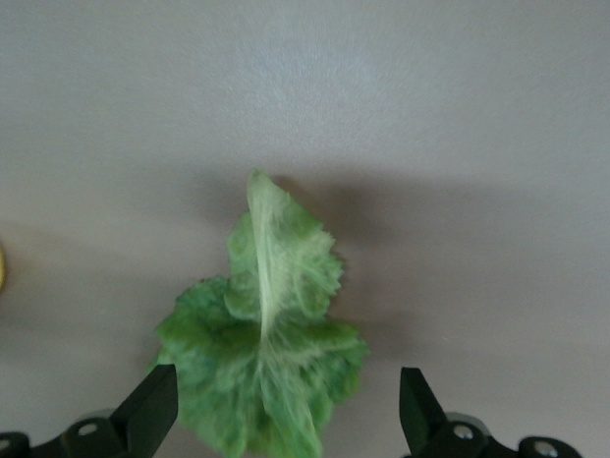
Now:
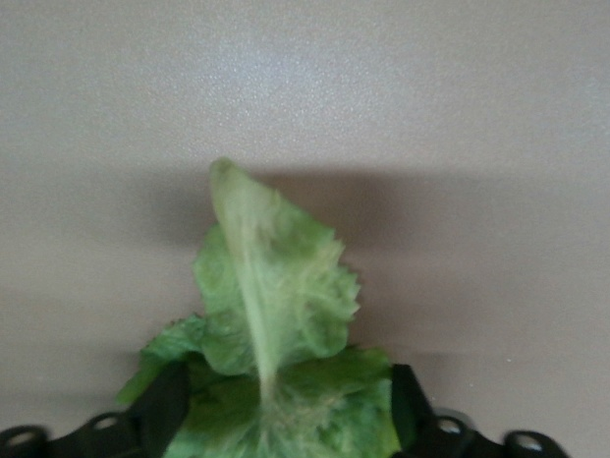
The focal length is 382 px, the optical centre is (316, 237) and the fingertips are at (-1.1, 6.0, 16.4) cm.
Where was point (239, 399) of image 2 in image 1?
[244, 339]
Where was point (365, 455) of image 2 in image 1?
[331, 391]
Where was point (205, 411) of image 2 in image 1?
[219, 347]
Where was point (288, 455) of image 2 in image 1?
[275, 382]
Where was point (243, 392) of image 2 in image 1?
[247, 335]
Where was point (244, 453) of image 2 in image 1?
[243, 378]
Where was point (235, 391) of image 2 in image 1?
[242, 335]
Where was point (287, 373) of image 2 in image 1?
[281, 322]
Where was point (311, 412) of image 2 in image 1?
[296, 355]
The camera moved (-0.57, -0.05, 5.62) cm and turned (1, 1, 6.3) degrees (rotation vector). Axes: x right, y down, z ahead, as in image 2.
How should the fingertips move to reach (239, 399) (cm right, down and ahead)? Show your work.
Same point in image 1: (244, 339)
Lens distortion: small
With the camera's turn undone = (244, 339) rotated by (-1, -1, -6.3) degrees = (249, 354)
Shift in y = 354 - 399 = -45 px
Pixels from centre = 354 - 237 = 117 px
Depth = (focal length * move down - pixels from centre * move ahead) / shift = (382 * (-0.05) - 117 * 5.62) / (-45) = (-19.1 - 657.54) / (-45) = -676.64 / (-45) = 15.0 cm
Right of the camera = (x - centre x) * depth / focal length = (239 - 316) * 15.0 / 382 = -3.0 cm
Down from the camera = (y - centre y) * depth / focal length = (399 - 237) * 15.0 / 382 = 6.4 cm
Offset = (right, down, depth) - fingertips = (-3.0, 6.4, 15.0) - (-1.1, 6.0, 16.4) = (-1.9, 0.4, -1.4) cm
Is that point where the fingertips would close? maybe
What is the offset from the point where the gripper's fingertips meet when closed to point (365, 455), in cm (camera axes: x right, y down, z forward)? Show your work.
Same point in image 1: (331, 391)
Lens distortion: small
With the camera's turn undone = (331, 391) rotated by (-1, -1, -6.3) degrees = (342, 396)
Shift in y = 396 - 455 = -59 px
Pixels from centre = 396 - 237 = 159 px
Depth = (focal length * move down - pixels from centre * move ahead) / shift = (382 * (-0.05) - 159 * 5.62) / (-59) = (-19.1 - 893.58) / (-59) = -912.68 / (-59) = 15.5 cm
Right of the camera = (x - centre x) * depth / focal length = (365 - 316) * 15.5 / 382 = 2.0 cm
Down from the camera = (y - centre y) * depth / focal length = (455 - 237) * 15.5 / 382 = 8.8 cm
Offset = (right, down, depth) - fingertips = (2.0, 8.8, 15.5) - (-1.1, 6.0, 16.4) = (3.1, 2.8, -0.9) cm
Is that point where the fingertips would close? no
